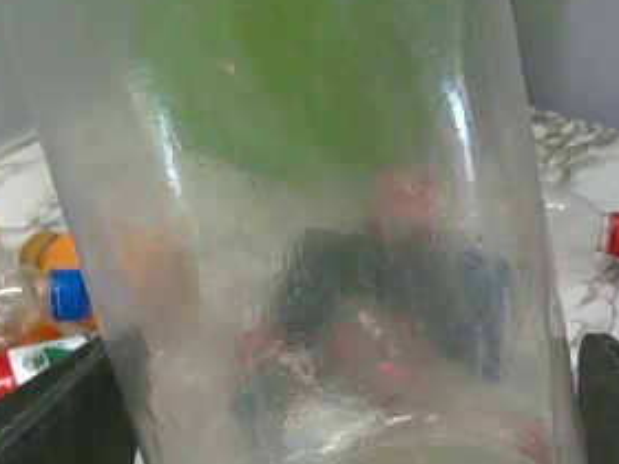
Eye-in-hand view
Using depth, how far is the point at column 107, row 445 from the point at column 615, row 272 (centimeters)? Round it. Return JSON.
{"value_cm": 53}
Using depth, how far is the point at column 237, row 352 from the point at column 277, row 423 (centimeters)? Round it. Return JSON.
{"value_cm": 1}
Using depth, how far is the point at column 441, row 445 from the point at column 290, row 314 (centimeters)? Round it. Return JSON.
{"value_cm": 3}
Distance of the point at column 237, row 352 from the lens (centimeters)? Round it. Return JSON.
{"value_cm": 12}
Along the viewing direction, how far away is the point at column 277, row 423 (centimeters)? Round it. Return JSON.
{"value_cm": 12}
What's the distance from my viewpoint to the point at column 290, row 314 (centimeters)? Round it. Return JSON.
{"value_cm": 11}
